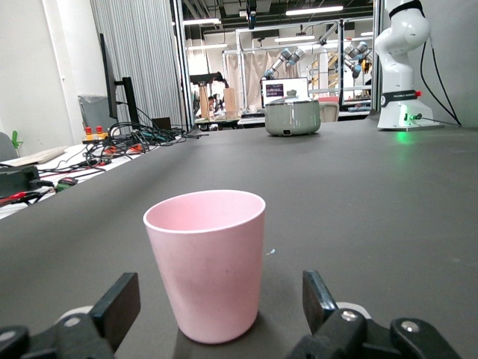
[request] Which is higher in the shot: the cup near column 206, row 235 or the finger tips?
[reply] The cup near column 206, row 235 is higher in the shot.
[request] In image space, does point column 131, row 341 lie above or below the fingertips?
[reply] In the camera image, point column 131, row 341 is below the fingertips.
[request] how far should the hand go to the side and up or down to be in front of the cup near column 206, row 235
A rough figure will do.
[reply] About 1 cm left and 4 cm up.
